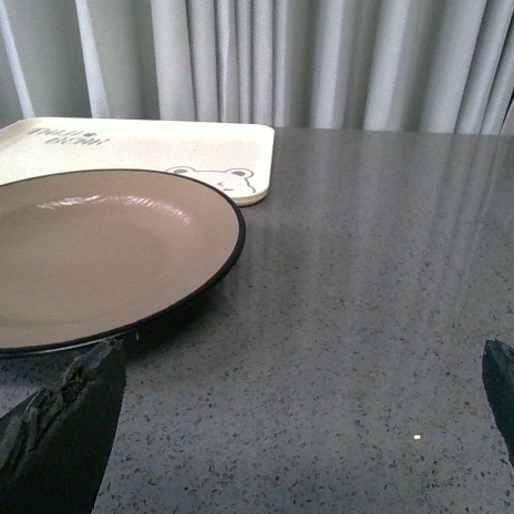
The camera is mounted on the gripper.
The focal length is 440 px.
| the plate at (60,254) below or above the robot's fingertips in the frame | above |
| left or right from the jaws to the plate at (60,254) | left |
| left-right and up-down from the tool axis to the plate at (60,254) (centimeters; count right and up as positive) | -15.6, -9.4 |
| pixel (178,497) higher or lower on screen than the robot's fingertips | lower |
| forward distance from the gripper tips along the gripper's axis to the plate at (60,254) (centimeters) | 20.6 |
